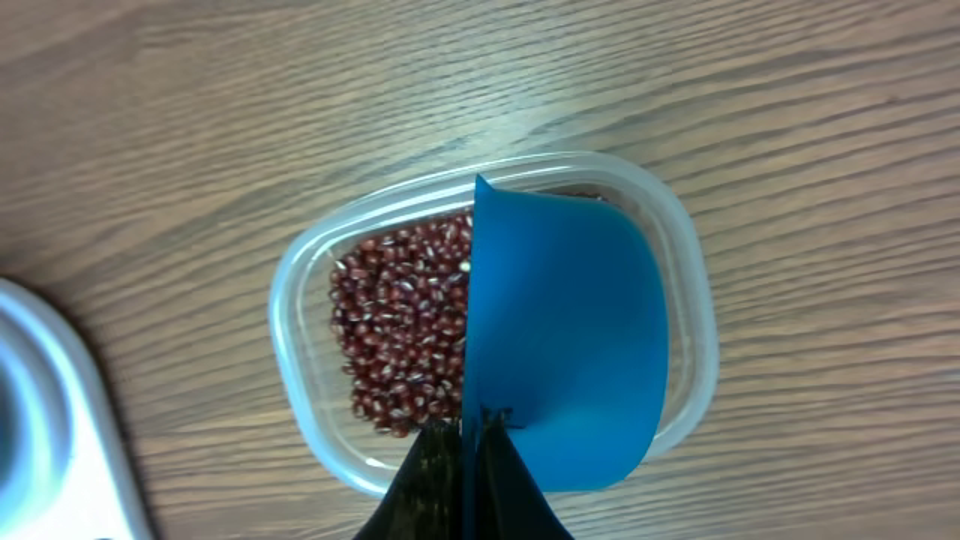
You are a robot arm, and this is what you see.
Operator: If every pixel's x were replaced by width minus x, which side would the scale at x=71, y=500 land on, right or left?
Robot: right
Operator: Would turning the camera left swing it away from or toward the scale at x=71, y=500?
Robot: toward
